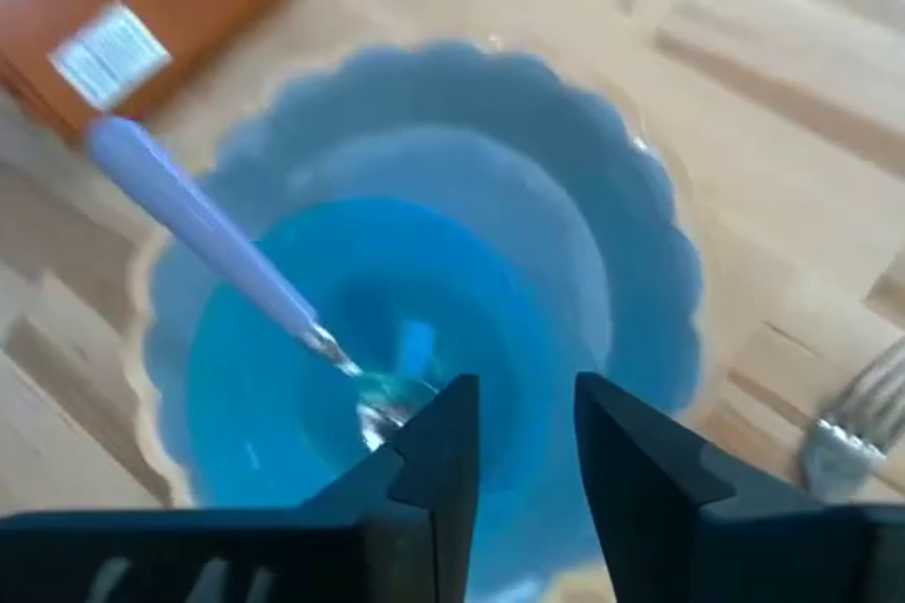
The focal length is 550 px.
**Question:** If a hook dragged the lavender handle horizontally until it reached the nearer side edge of the picture, would it move left or right?
**Answer:** left

**Question:** Which direction, right or left, would the lavender handle travel in this view if relocated farther from the gripper on the same side?
**Answer:** left

